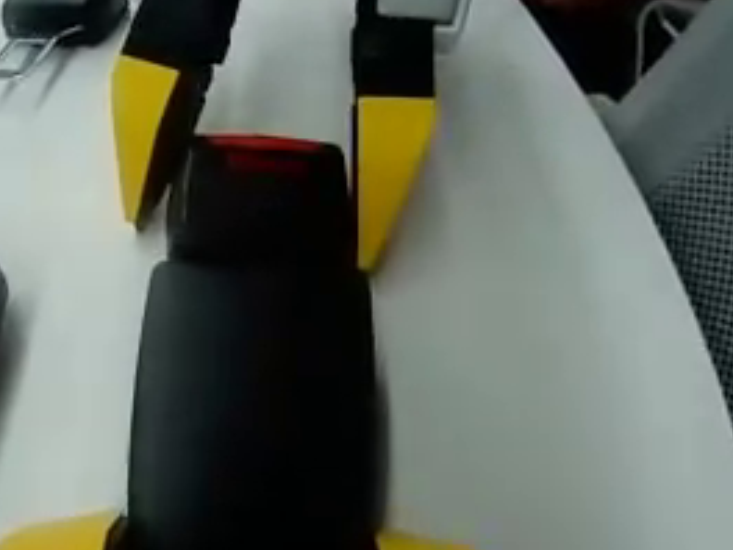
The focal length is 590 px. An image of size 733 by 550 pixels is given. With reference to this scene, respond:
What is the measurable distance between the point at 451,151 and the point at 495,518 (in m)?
0.133

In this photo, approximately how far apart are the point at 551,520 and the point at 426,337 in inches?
2.45

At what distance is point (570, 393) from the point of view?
166mm

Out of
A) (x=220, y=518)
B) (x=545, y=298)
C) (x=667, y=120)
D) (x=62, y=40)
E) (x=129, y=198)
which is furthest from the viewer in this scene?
(x=667, y=120)

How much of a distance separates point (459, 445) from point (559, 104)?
0.176 metres

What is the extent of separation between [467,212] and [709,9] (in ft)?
0.566

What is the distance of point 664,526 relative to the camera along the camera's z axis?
146 mm

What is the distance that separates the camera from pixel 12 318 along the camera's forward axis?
13.9 centimetres

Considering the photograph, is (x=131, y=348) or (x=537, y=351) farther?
(x=537, y=351)

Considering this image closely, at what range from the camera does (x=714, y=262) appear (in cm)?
22.2

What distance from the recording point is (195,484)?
0.097 m

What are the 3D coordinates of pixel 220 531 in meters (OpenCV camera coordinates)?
(-0.023, 0.045, 0.094)

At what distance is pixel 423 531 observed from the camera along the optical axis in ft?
0.436

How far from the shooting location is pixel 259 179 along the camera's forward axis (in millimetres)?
151

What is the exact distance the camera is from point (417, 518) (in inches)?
5.32

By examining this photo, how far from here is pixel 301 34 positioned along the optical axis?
0.819 ft

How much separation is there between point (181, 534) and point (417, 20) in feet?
0.450

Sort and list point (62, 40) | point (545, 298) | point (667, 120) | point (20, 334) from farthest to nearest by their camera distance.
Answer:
point (667, 120) > point (62, 40) > point (545, 298) > point (20, 334)

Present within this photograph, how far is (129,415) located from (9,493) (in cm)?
3.6

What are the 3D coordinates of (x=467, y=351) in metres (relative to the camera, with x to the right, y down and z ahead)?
(0.029, 0.022, 0.166)

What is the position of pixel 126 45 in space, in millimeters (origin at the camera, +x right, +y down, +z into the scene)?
(-68, -67, 152)

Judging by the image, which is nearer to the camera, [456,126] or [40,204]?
[40,204]

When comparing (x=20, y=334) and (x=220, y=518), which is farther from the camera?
(x=20, y=334)
